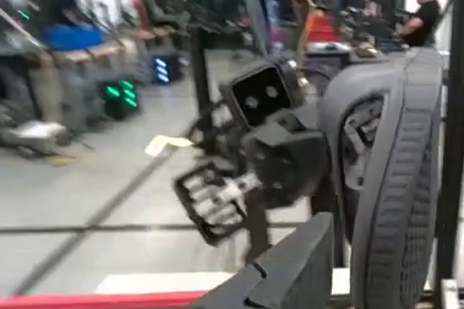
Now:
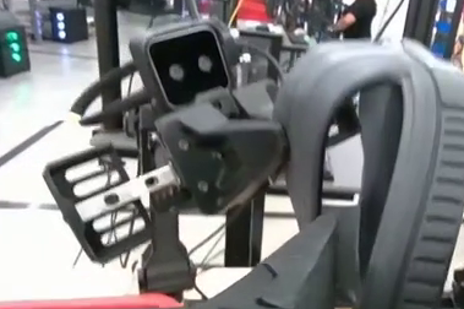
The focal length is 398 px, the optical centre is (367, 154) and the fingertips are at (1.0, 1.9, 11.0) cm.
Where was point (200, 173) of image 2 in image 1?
[274, 176]
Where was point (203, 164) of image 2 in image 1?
[277, 169]
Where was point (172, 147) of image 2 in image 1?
[253, 158]
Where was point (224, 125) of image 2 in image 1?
[287, 137]
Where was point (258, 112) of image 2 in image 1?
[311, 124]
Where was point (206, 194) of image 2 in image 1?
[280, 191]
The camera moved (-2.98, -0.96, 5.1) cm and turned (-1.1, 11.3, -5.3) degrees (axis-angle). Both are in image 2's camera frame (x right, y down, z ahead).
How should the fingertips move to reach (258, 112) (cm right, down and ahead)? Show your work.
Match in image 1: (311, 124)
Lens distortion: small, but the parallax is too slight for a reliable depth
Estimated depth ≈ 22.9 cm
Right of the camera = (x − centre x) × depth / focal length = (258 − 367) × 22.9 / 398 = -6.3 cm
Down from the camera = (y − centre y) × depth / focal length = (112 − 154) × 22.9 / 398 = -2.4 cm
From the fingertips = (right, down, depth) − fingertips = (-6.3, -2.4, 22.9) − (1.0, 1.9, 11.0) = (-7.3, -4.3, 11.9) cm
Between the fingers? no
